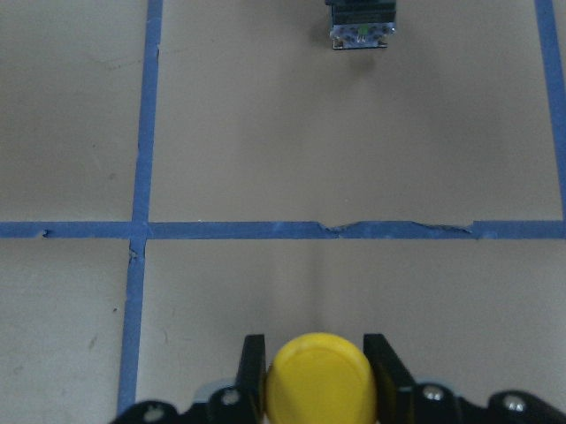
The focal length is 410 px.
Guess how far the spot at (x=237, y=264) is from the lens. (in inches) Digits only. 9.0
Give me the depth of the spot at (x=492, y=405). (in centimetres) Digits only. 10.6
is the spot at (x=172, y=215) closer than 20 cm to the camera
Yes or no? No
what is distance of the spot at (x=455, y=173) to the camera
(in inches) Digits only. 8.9
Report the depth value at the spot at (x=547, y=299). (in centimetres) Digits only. 21.0
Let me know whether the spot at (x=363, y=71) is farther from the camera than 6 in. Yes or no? Yes
